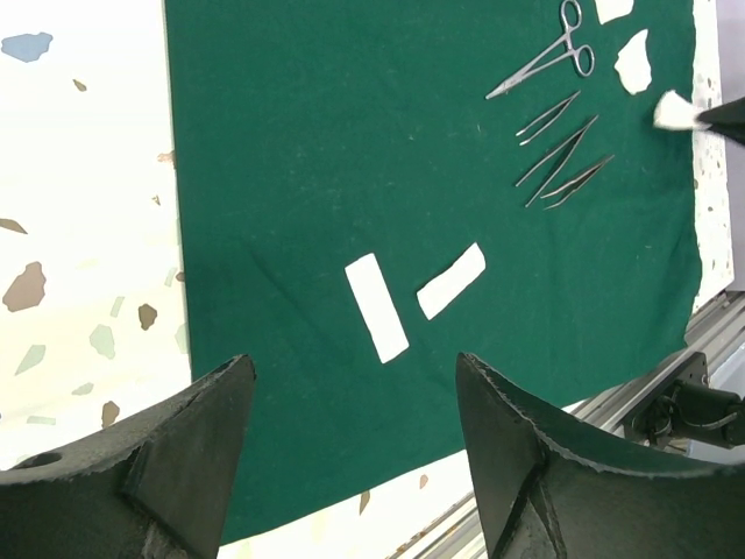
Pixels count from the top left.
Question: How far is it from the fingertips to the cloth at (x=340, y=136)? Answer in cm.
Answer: It measures 17.2 cm.

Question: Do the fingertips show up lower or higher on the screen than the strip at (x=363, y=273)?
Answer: In the picture, the fingertips appear lower than the strip at (x=363, y=273).

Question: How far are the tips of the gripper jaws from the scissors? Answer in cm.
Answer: 33.1 cm from the fingertips.

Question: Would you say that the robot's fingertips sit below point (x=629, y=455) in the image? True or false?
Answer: False.

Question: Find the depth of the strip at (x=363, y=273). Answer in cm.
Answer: Its depth is about 29.0 cm.

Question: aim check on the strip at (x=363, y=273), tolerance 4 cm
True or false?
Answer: false

